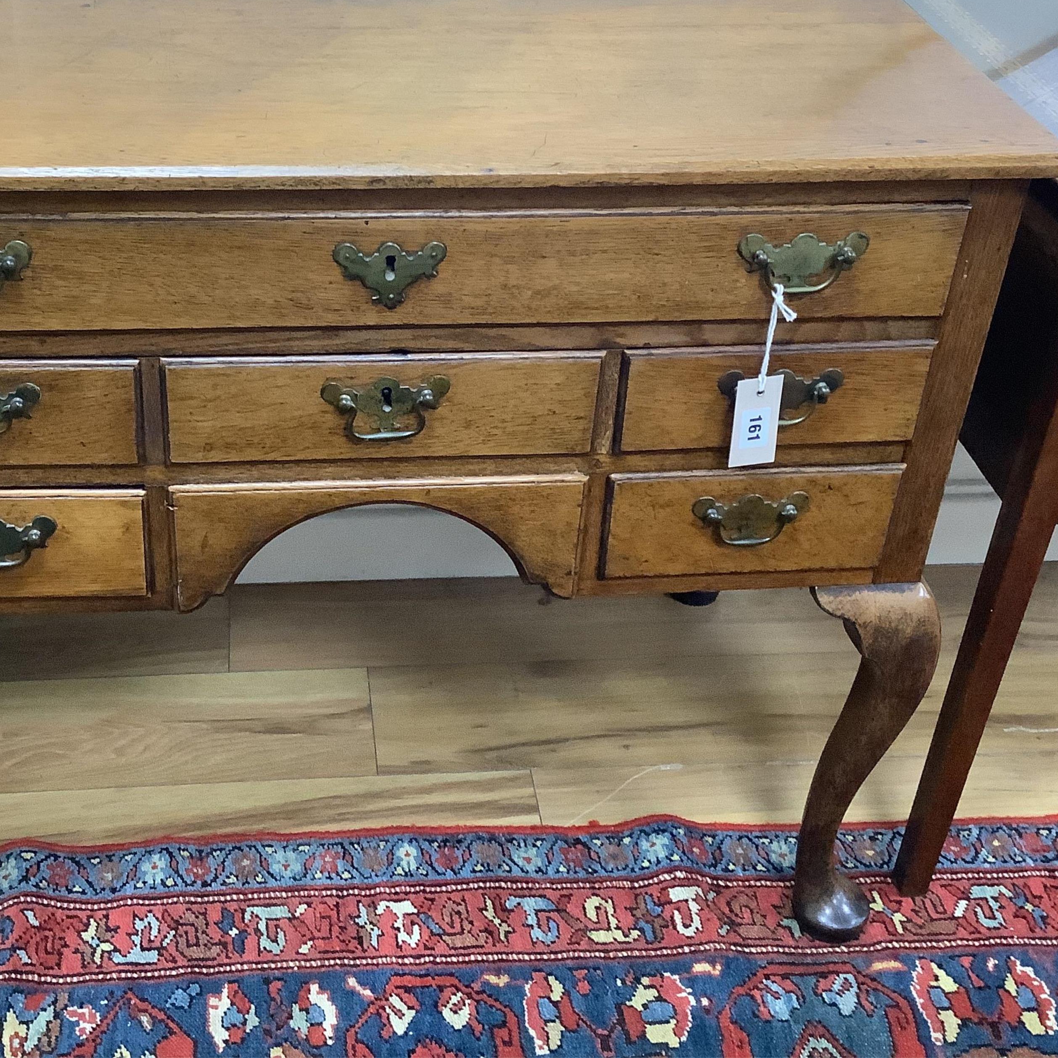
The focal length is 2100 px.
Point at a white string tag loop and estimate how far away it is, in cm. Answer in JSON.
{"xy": [771, 326], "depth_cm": 145.5}
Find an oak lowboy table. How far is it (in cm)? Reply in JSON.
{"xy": [344, 278], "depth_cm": 143.6}
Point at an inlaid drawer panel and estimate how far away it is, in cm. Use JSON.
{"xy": [347, 283], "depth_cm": 143.8}
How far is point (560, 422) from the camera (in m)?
1.509
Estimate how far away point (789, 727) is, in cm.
202.5
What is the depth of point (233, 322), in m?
1.446
